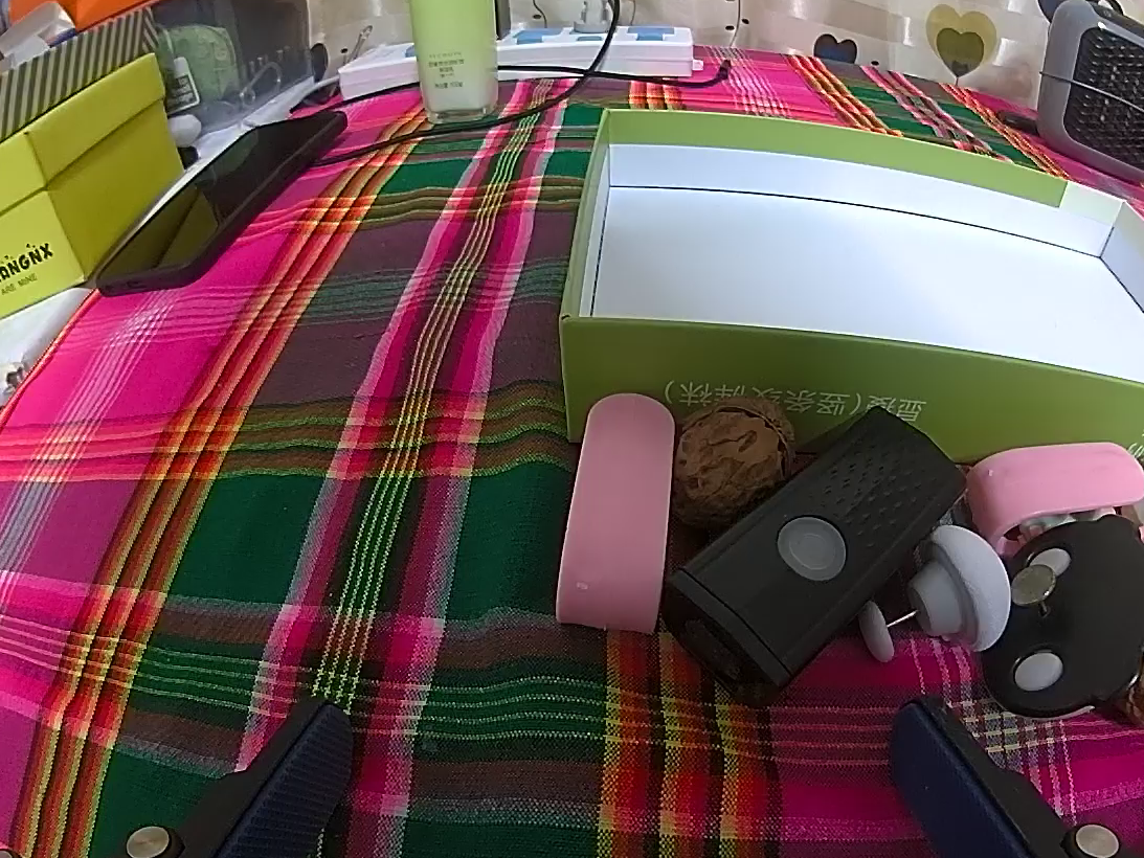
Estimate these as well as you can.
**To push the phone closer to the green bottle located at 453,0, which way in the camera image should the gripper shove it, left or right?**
right

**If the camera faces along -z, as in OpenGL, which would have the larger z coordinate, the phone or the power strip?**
the phone

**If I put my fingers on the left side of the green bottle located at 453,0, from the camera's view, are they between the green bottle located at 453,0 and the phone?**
yes

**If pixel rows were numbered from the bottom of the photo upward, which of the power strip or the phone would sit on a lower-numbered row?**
the phone

